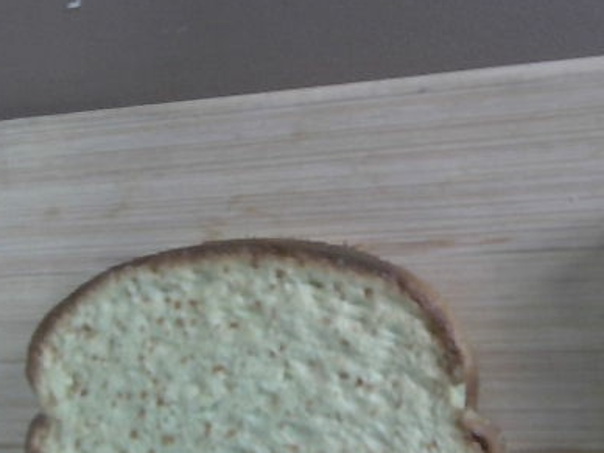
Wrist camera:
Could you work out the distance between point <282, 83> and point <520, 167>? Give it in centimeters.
~6.8cm

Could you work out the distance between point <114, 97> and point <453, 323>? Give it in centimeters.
~11.6cm

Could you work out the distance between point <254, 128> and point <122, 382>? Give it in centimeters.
~6.6cm

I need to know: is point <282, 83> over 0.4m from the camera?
No

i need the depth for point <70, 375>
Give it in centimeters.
~17.4cm

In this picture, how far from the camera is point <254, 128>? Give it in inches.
~7.0in

